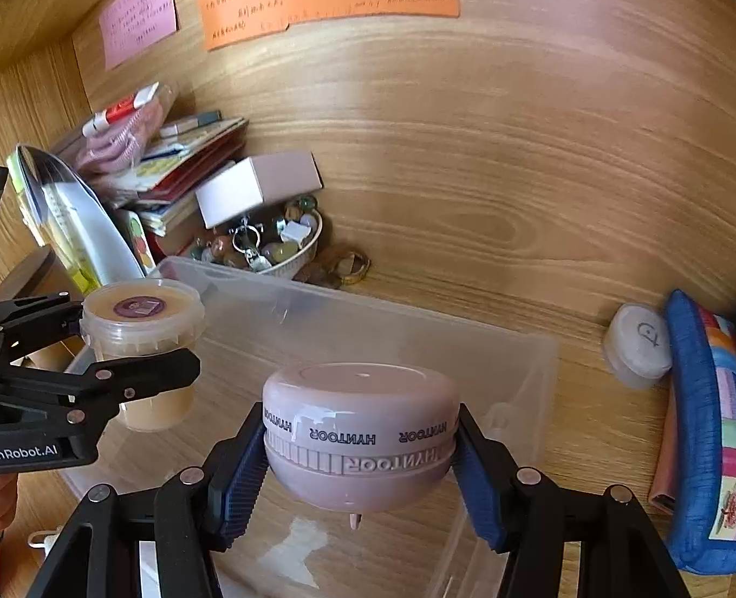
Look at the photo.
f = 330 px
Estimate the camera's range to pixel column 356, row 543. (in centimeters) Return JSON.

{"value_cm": 14.0}

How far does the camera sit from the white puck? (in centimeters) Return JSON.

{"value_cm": 18.4}

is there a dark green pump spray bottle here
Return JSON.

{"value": false}

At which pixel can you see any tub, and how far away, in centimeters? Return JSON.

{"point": [141, 348], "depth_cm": 11.7}

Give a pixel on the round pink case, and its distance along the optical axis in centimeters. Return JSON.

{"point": [360, 434], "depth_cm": 7.1}

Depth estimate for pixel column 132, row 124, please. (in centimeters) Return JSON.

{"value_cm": 18.9}

